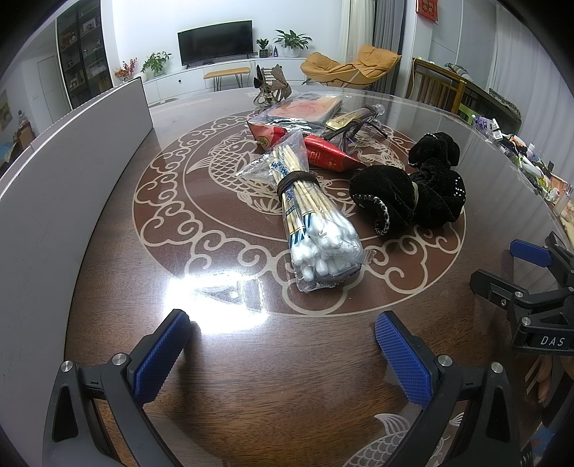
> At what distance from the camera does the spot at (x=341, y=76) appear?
1374 mm
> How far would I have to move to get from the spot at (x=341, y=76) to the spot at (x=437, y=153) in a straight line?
1811 mm
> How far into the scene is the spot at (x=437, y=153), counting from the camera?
180 mm
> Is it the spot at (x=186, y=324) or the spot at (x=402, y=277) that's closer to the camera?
the spot at (x=186, y=324)
